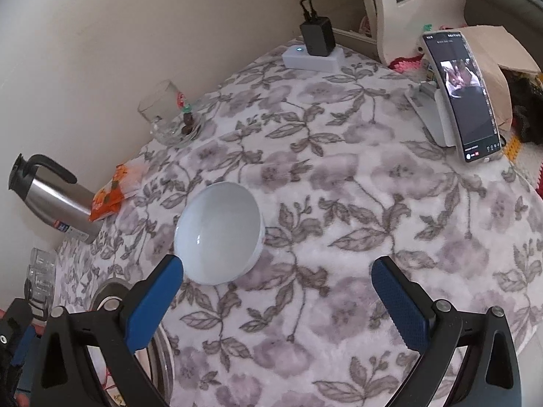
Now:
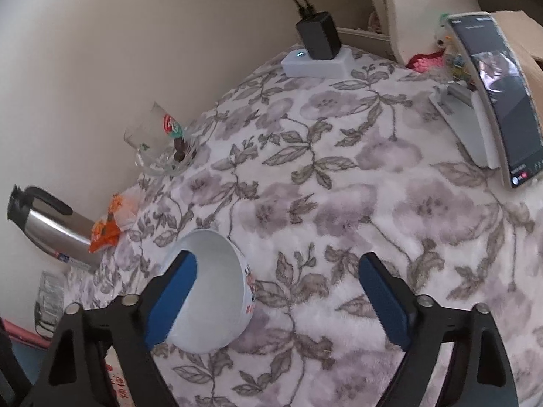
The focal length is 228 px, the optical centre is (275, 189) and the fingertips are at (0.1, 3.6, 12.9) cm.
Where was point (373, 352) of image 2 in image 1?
[360, 278]
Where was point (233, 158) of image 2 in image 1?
[240, 132]
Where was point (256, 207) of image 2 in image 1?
[262, 169]
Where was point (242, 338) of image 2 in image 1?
[250, 276]
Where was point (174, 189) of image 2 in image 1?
[181, 158]
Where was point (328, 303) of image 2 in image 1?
[322, 241]
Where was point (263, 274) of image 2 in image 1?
[267, 221]
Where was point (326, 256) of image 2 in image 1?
[319, 205]
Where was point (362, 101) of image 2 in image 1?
[349, 92]
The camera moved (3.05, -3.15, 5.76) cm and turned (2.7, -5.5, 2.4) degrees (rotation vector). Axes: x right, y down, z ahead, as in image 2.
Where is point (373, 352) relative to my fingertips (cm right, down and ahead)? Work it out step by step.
In image 1: (360, 278)
Lens distortion: too large to triangulate
Depth by eye: about 13.0 cm
Right of the camera: about 7.6 cm
Down from the camera: about 12.5 cm
Offset = (right, down, depth) - fingertips = (7.6, 12.5, 13.0) - (0.1, 3.6, 12.9) = (7.5, 8.9, 0.1) cm
Between the fingers? no
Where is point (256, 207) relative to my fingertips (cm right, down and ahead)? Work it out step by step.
In image 1: (262, 169)
Lens distortion: small
With the camera's turn undone = (262, 169) rotated by (-2.7, 5.5, -2.4) degrees = (283, 180)
Disparity in x = 283 - 256 = 27 px
Pixels from centre = 283 - 275 = 8 px
Depth = (focal length * move right - pixels from centre * move ahead) / disparity = (228 * 3.05 - 8 * 5.76) / 27 = (695.4 - 46.08) / 27 = 649.32 / 27 = 24.0 cm
Right of the camera = (x - centre x) * depth / focal length = (256 - 275) * 24.0 / 228 = -2.0 cm
Down from the camera = (y - centre y) * depth / focal length = (207 - 189) * 24.0 / 228 = 1.9 cm
Offset = (right, down, depth) - fingertips = (-2.0, 1.9, 24.0) - (0.1, 3.6, 12.9) = (-2.1, -1.7, 11.1) cm
Between the fingers? no
